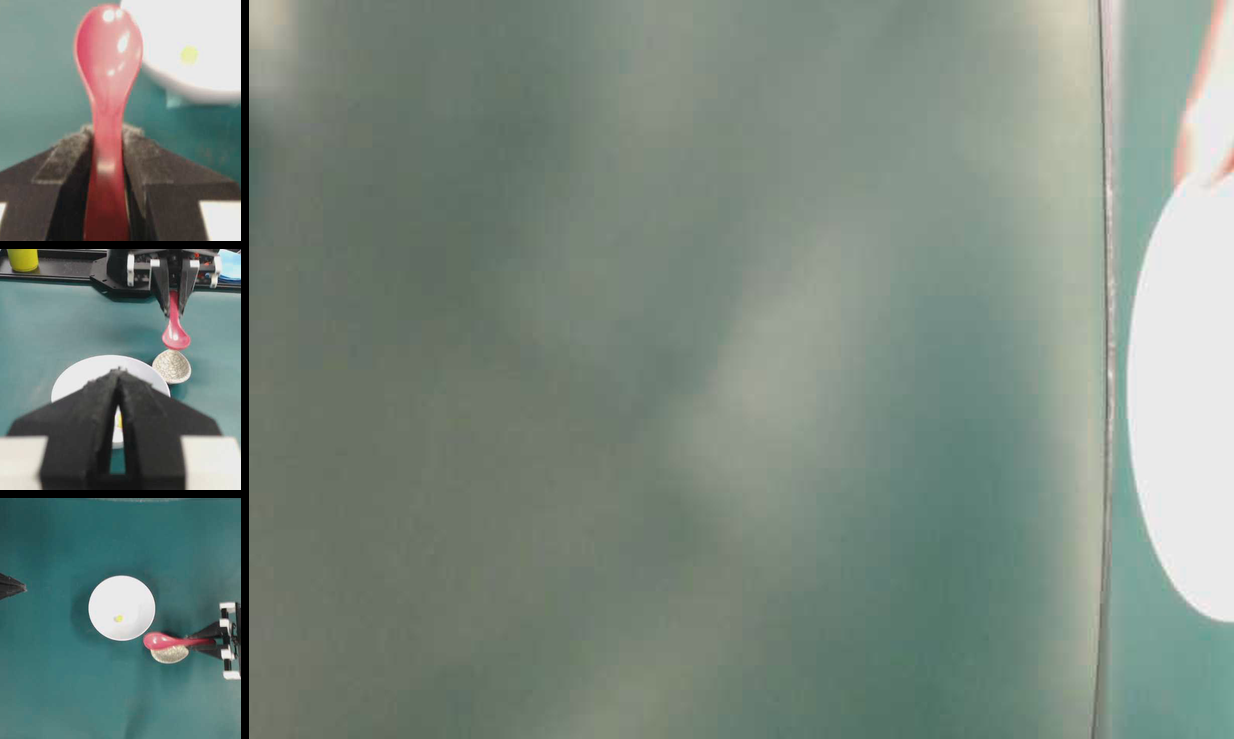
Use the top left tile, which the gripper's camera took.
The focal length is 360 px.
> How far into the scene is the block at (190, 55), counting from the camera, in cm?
About 31.6 centimeters
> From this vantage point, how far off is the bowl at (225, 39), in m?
About 0.336 meters
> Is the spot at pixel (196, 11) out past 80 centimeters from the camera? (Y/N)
N
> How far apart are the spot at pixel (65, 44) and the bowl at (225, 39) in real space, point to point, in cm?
About 15.6 centimeters
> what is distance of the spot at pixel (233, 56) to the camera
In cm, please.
About 32.5 centimeters
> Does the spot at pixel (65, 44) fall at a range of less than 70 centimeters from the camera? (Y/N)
Y
